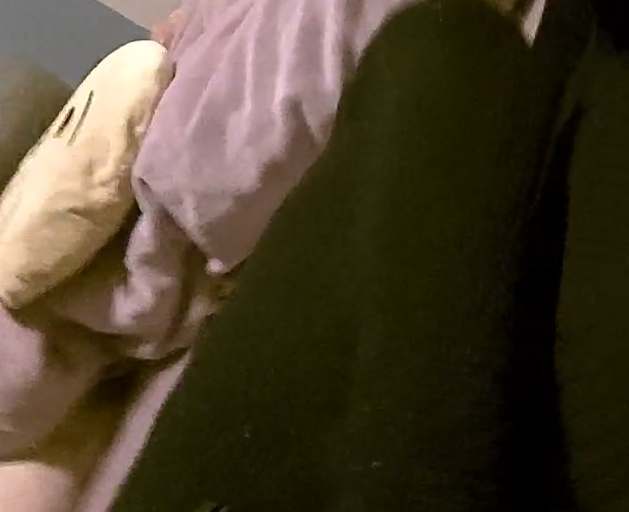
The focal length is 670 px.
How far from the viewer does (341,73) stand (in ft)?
1.390

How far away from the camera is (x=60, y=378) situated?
67.8 centimetres

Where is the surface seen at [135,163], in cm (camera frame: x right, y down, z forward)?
(-15.3, -8.1, 55.5)

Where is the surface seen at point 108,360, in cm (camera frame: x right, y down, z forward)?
(-23.8, 11.3, 73.7)

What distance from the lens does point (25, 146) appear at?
63.48 inches

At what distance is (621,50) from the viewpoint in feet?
0.638

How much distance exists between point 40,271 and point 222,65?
10.08 inches

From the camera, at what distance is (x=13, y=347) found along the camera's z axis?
65.8 cm

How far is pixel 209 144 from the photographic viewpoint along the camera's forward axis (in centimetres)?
50.3

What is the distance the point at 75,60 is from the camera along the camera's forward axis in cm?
221.1

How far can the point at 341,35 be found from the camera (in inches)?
16.50

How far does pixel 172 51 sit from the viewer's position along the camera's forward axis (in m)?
0.669

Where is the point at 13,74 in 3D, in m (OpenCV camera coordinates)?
(-0.860, -0.538, 1.727)
